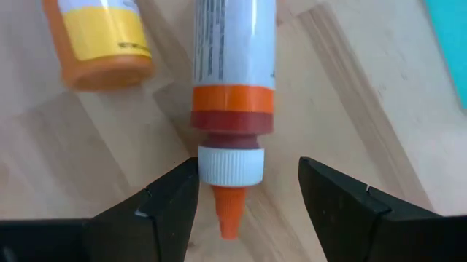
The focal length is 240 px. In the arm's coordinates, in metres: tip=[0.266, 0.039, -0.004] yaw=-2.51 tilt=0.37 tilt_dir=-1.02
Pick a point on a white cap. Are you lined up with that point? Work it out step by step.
White cap: pixel (230, 165)
Spot straight below the gripper: (256, 170)
Gap right in the image ≈ -0.011 m
Gap up in the image ≈ 0.005 m
Image right, in the arm's axes = (cos(yaw), sin(yaw)) = (cos(-2.51), sin(-2.51)) = (-0.807, -0.590)
Image up, in the arm's axes = (-sin(yaw), cos(yaw)) = (0.590, -0.807)
Move = gap right × image right + gap up × image up = -0.011 × (-0.807, -0.590) + 0.005 × (0.590, -0.807) = (0.012, 0.002) m
Target = tip + move = (0.266, 0.039) + (0.012, 0.002) = (0.278, 0.041) m
Distance to move = √(0.012² + 0.002²) = 0.012 m
Lined up (within 0.02 m)? 0.012 < 0.02, so yes
